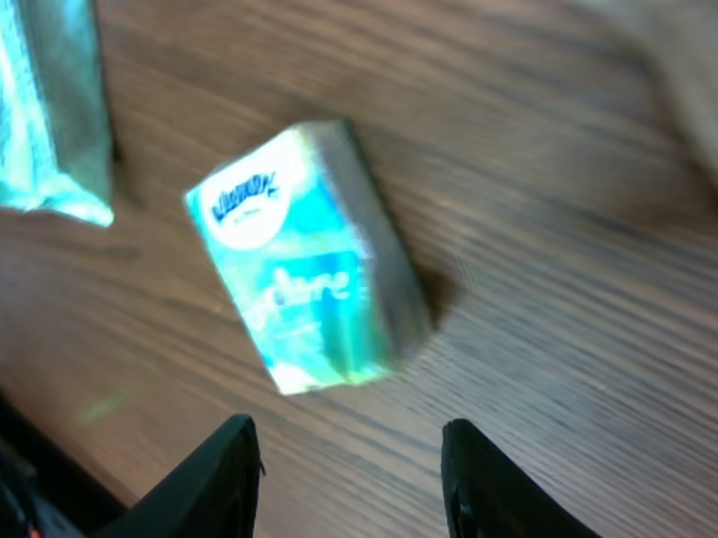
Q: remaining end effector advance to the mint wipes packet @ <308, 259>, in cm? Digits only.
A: 5
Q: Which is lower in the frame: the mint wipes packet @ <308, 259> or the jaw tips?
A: The jaw tips
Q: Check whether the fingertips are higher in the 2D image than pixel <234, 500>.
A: Yes
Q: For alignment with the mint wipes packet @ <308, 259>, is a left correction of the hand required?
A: Yes
